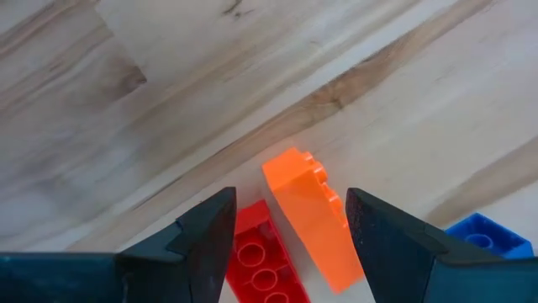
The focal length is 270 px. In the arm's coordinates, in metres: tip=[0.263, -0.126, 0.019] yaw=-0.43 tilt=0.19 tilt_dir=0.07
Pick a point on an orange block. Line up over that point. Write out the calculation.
Orange block: at (313, 218)
Where the gripper would land: (293, 197)
Offset right in the picture ≈ 0.009 m
Offset up in the picture ≈ -0.010 m
Picture right, in the arm's axes = (cos(yaw), sin(yaw)) = (cos(-0.43), sin(-0.43)) = (0.909, -0.417)
Picture up, in the arm's axes = (-sin(yaw), cos(yaw)) = (0.417, 0.909)
Move = offset right × picture right + offset up × picture up = 0.009 × (0.909, -0.417) + (-0.010) × (0.417, 0.909) = (0.004, -0.013) m
Target = tip + move = (0.263, -0.126) + (0.004, -0.013) = (0.267, -0.139) m
Length of the move = √(0.004² + (-0.013)²) = 0.014 m
Lined up already (within 0.02 m)? 0.014 < 0.02, so yes
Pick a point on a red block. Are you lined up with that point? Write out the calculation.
Red block: at (262, 265)
Where the gripper would land: (293, 197)
Offset right in the picture ≈ -0.012 m
Offset up in the picture ≈ -0.039 m
Picture right, in the arm's axes = (cos(yaw), sin(yaw)) = (cos(-0.43), sin(-0.43)) = (0.909, -0.417)
Picture up, in the arm's axes = (-sin(yaw), cos(yaw)) = (0.417, 0.909)
Move = offset right × picture right + offset up × picture up = -0.012 × (0.909, -0.417) + (-0.039) × (0.417, 0.909) = (-0.027, -0.030) m
Target = tip + move = (0.263, -0.126) + (-0.027, -0.030) = (0.236, -0.156) m
Length of the move = √((-0.027)² + (-0.030)²) = 0.040 m
Lined up (within 0.02 m)? 0.040 ≥ 0.02, so no
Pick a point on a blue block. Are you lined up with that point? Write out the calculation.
Blue block: at (478, 236)
Where the gripper would land: (293, 197)
Offset right in the picture ≈ 0.115 m
Offset up in the picture ≈ -0.041 m
Picture right, in the arm's axes = (cos(yaw), sin(yaw)) = (cos(-0.43), sin(-0.43)) = (0.909, -0.417)
Picture up, in the arm's axes = (-sin(yaw), cos(yaw)) = (0.417, 0.909)
Move = offset right × picture right + offset up × picture up = 0.115 × (0.909, -0.417) + (-0.041) × (0.417, 0.909) = (0.087, -0.085) m
Target = tip + move = (0.263, -0.126) + (0.087, -0.085) = (0.350, -0.211) m
Length of the move = √(0.087² + (-0.085)²) = 0.122 m
Lined up (within 0.02 m)? 0.122 ≥ 0.02, so no
